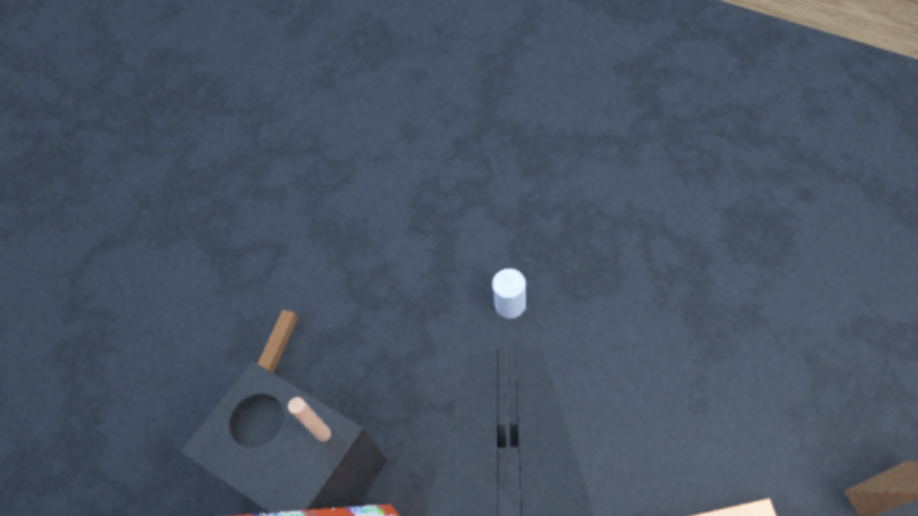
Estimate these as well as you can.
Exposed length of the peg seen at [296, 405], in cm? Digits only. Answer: 5
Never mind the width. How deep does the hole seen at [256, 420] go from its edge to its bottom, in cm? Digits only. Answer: 1
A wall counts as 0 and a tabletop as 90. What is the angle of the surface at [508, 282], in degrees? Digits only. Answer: 90
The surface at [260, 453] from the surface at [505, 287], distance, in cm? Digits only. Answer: 16
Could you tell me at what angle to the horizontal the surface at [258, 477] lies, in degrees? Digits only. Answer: 0
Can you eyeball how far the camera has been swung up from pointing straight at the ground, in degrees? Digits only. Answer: 30
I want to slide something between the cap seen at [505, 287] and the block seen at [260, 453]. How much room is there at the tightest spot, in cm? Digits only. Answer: 11
